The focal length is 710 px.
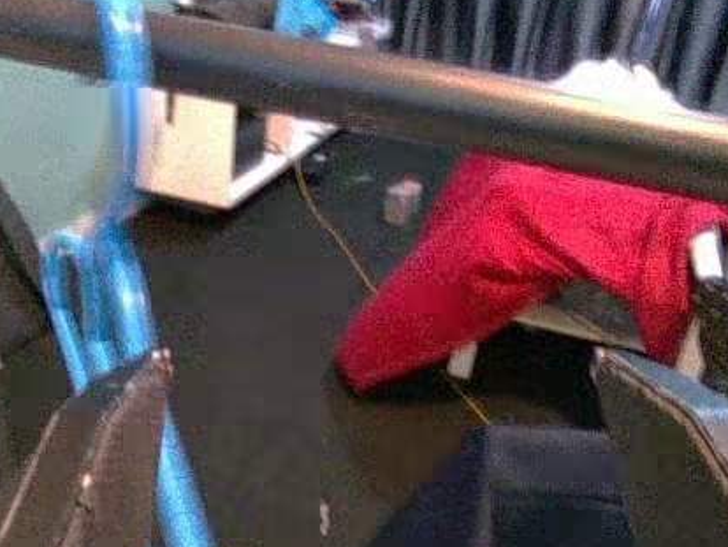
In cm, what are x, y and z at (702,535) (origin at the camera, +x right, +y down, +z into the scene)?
(3.9, 3.0, 8.4)

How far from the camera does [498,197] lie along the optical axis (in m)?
1.296

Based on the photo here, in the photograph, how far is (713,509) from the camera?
82 mm

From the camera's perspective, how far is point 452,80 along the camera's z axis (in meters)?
0.210

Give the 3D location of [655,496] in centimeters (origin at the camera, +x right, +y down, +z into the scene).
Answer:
(3.8, 2.9, 9.5)

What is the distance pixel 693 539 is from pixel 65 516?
7.2cm

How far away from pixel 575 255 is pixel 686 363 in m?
0.279

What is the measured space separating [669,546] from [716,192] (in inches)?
5.62

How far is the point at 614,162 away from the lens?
0.207 m

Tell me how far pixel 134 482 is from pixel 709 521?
6.9cm

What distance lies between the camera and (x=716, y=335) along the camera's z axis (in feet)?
3.768

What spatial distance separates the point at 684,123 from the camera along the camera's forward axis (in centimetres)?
20.3

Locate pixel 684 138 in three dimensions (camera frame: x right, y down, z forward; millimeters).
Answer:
(89, -38, 202)

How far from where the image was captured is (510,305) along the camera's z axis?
1.251 meters

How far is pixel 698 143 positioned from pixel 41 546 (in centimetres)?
19.3

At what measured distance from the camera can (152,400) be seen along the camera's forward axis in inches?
3.93

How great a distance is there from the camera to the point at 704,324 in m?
1.155
